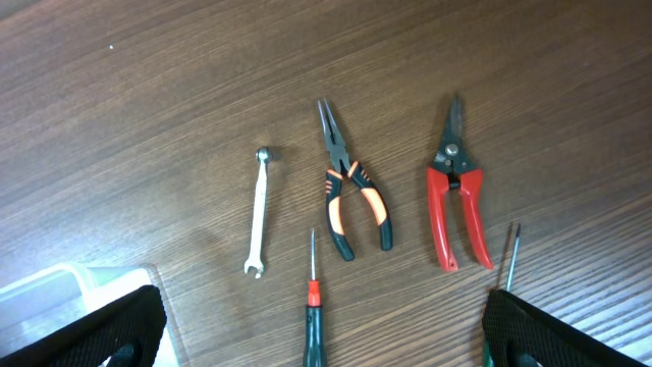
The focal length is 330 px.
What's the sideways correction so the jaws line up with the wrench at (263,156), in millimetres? Left 59 millimetres
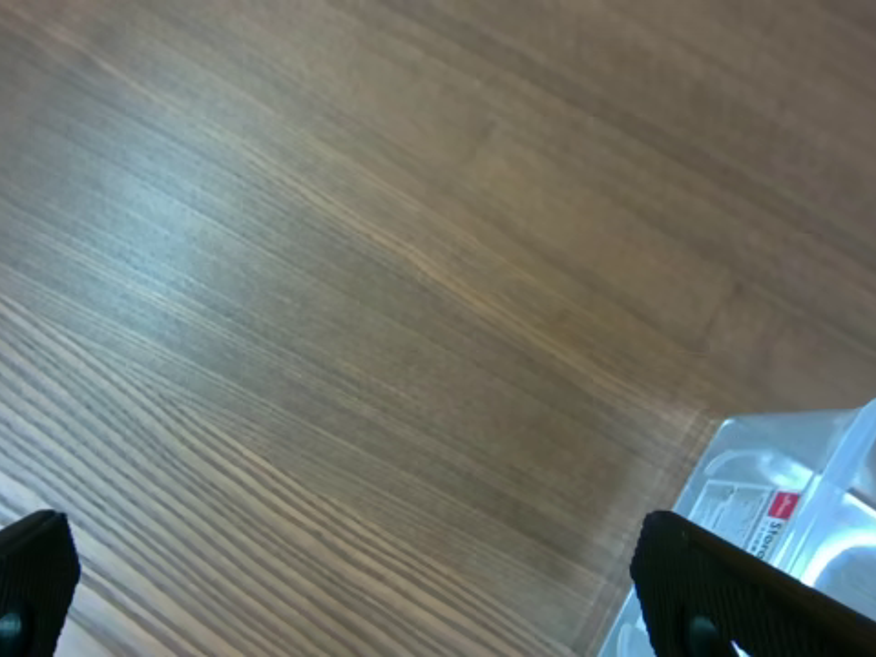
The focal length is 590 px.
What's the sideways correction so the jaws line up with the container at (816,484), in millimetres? Right 176 millimetres
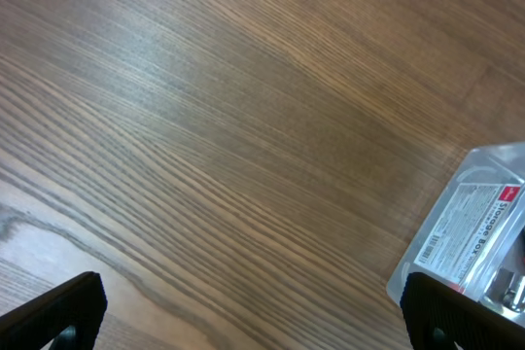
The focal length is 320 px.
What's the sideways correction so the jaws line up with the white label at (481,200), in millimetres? Right 171 millimetres
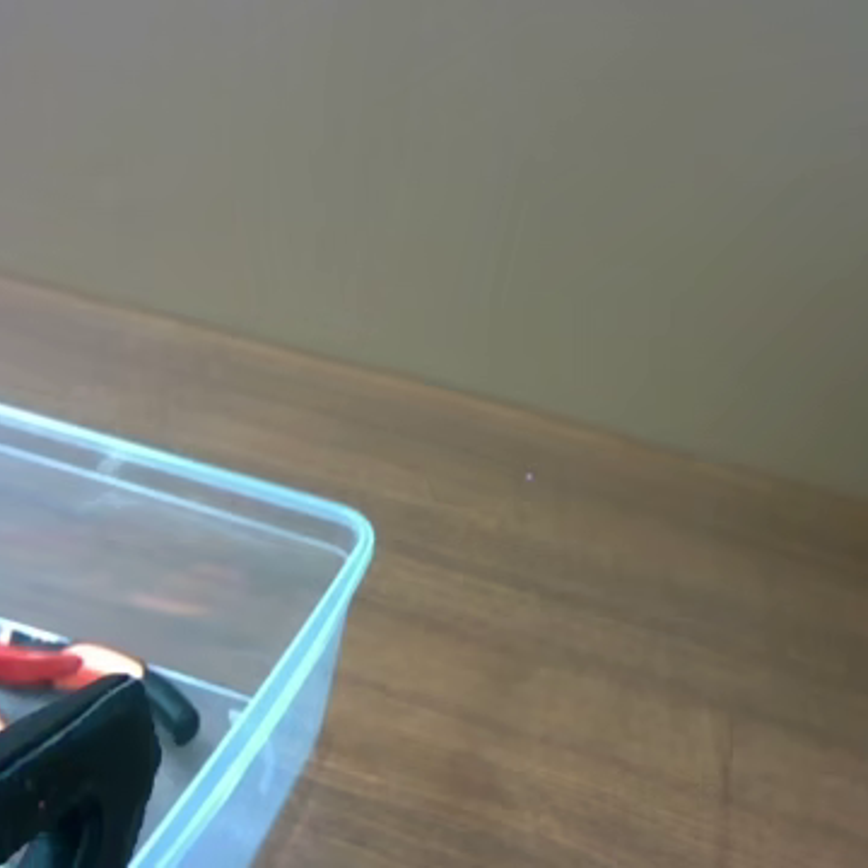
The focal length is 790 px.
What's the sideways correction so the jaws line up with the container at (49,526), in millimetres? Left 246 millimetres
